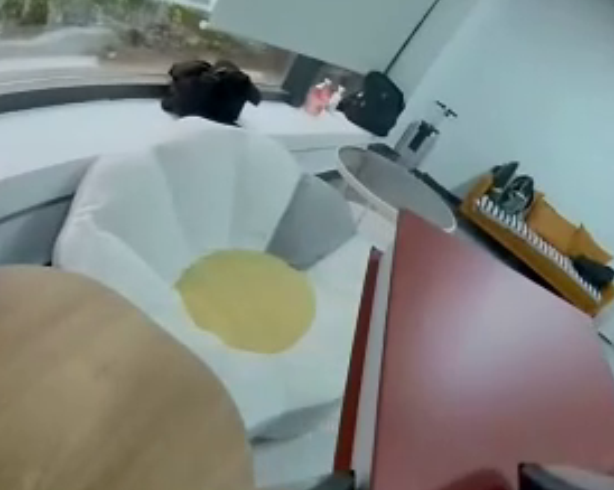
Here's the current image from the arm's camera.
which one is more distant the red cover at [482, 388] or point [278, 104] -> point [278, 104]
